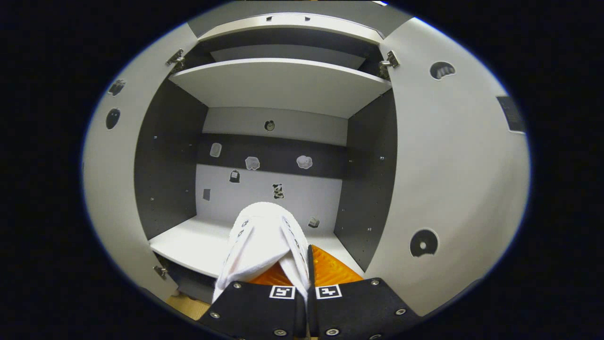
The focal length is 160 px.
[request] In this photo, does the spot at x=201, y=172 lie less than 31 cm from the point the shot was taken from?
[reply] no
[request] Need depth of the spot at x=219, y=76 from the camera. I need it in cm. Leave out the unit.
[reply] 22.2
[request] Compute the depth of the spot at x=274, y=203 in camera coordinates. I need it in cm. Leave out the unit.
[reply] 45.2
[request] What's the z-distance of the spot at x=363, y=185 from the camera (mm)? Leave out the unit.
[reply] 326
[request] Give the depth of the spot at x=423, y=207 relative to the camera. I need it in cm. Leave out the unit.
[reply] 13.4
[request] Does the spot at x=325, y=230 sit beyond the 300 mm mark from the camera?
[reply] yes
